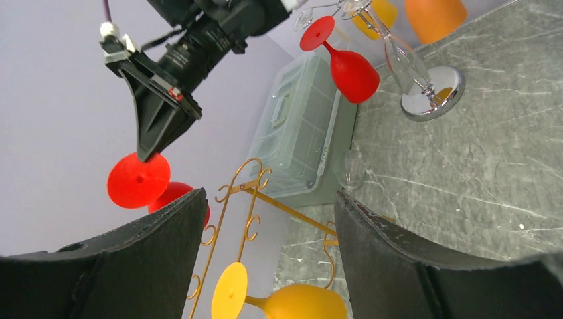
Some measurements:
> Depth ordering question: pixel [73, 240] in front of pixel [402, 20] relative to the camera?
yep
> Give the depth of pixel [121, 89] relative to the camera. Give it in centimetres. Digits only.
67.3
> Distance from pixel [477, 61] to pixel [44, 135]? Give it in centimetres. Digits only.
93.5
